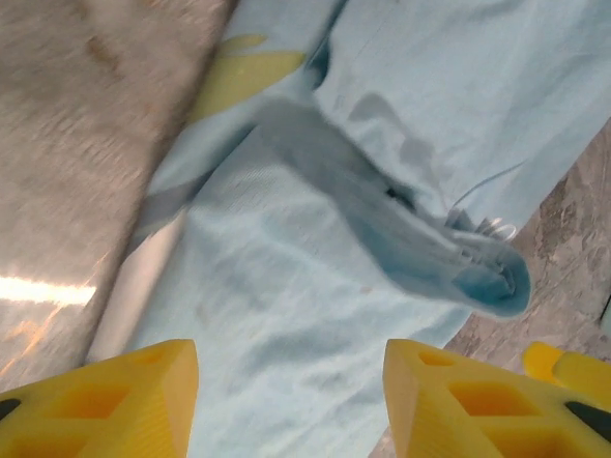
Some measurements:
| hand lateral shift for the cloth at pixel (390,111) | Right by 1.5 in. |
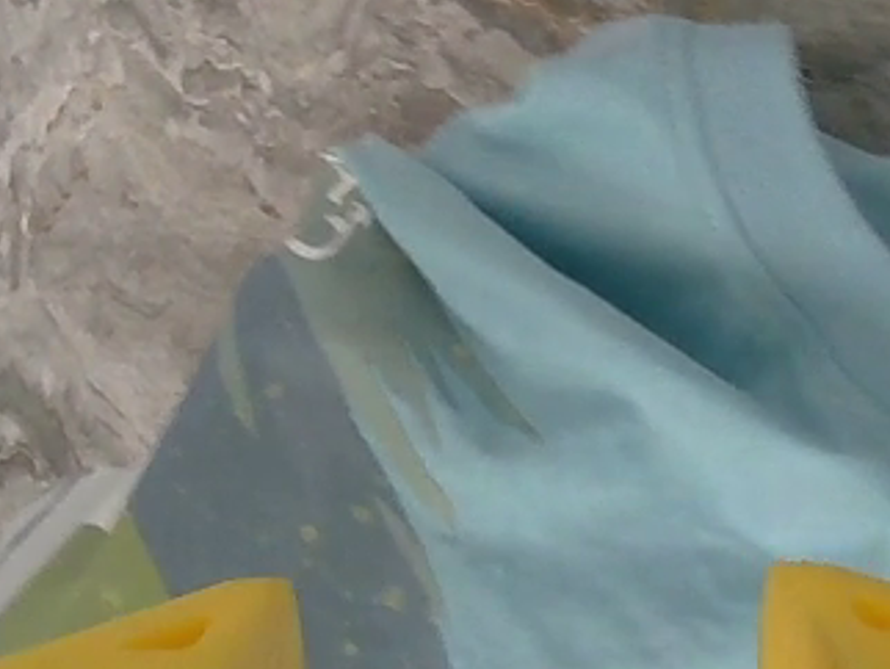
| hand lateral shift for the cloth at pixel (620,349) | Right by 0.7 in. |
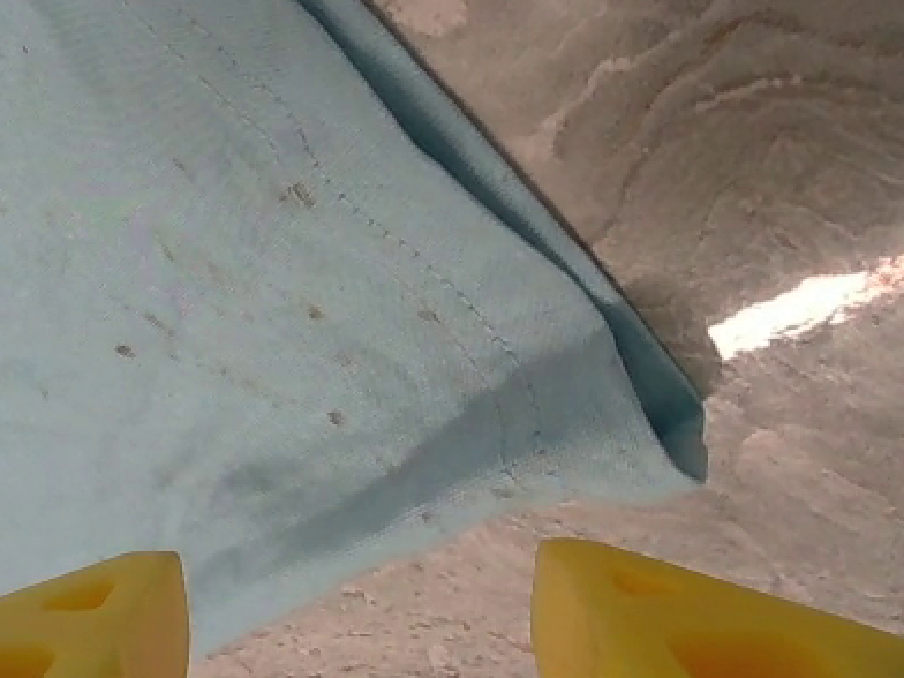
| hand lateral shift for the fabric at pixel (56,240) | Left by 2.1 in. |
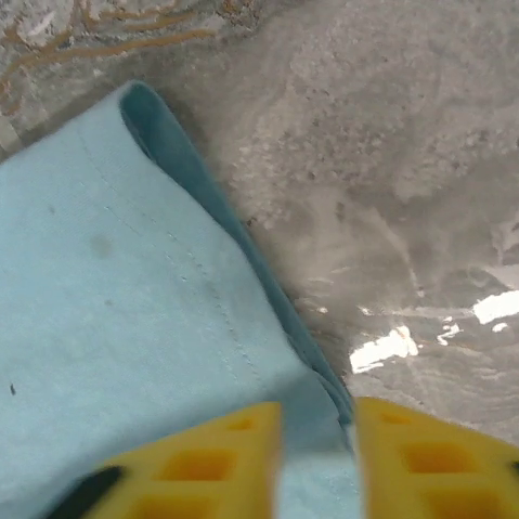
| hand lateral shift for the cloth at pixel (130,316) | Left by 2.3 in. |
